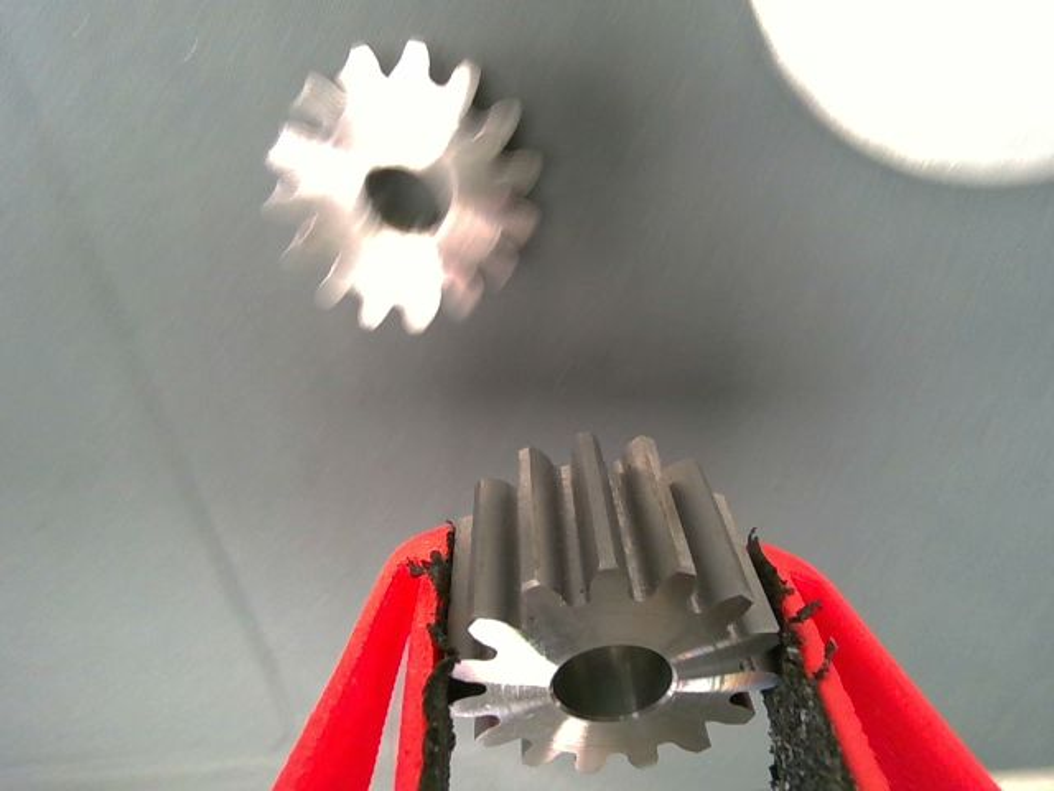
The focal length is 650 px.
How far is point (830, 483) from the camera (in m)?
0.196
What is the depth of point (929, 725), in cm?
6.4
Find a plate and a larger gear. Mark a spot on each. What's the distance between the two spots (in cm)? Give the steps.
Plate: pixel (921, 83), depth ≈ 13.8 cm
Larger gear: pixel (404, 187), depth ≈ 12.4 cm
Gap in the image plane ≈ 11.3 cm
Depth gap = 13.8 − 12.4 = 1.4 cm
Distance = √(gap in the image plane² + depth gap²) = √(11.3² + 1.4²) = 11.4 cm
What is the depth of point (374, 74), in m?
0.111
